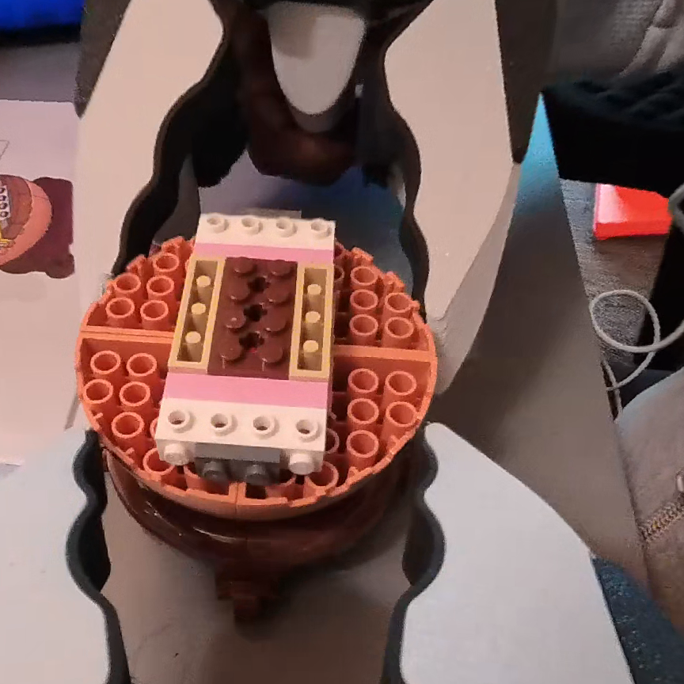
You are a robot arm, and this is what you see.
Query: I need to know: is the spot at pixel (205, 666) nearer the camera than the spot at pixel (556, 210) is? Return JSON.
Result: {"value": true}
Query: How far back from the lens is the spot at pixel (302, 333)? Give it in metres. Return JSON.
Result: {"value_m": 0.138}
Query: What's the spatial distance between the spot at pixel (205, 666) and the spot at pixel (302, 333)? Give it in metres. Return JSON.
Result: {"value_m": 0.086}
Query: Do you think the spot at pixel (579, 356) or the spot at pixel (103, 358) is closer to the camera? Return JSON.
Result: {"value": "spot at pixel (103, 358)"}
